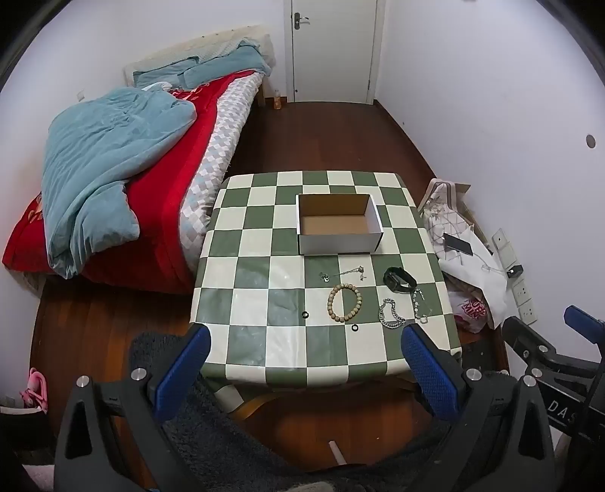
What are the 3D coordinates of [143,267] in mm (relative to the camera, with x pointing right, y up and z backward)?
(-531, -35, -631)

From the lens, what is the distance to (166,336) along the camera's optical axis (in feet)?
1.321

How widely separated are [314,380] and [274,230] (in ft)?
1.157

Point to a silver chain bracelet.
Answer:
[392, 314]

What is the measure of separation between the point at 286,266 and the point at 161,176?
0.524 metres

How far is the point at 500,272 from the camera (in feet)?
2.275

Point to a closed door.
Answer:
(332, 49)

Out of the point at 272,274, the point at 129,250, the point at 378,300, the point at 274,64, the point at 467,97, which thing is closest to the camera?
the point at 378,300

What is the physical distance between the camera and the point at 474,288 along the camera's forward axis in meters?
0.703

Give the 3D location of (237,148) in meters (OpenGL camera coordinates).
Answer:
(-0.499, 0.811, -1.557)

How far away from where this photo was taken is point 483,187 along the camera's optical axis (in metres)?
0.843

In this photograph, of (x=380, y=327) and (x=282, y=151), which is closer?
(x=380, y=327)

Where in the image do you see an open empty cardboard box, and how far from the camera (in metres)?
[338, 223], 0.568 metres

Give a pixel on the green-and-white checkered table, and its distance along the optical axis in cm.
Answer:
[249,303], 45.7 cm

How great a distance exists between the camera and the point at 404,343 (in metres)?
0.106

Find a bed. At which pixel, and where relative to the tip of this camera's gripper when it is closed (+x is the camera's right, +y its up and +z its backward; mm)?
[124,181], offset (-582, 279, -426)

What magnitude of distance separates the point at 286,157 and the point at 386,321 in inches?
53.02

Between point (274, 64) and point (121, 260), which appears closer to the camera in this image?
point (121, 260)

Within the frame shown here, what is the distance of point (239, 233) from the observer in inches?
21.82

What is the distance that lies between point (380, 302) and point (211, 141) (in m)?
0.830

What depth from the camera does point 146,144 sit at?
62.4 centimetres

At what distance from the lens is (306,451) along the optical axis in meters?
0.602

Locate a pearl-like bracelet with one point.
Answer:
(420, 305)
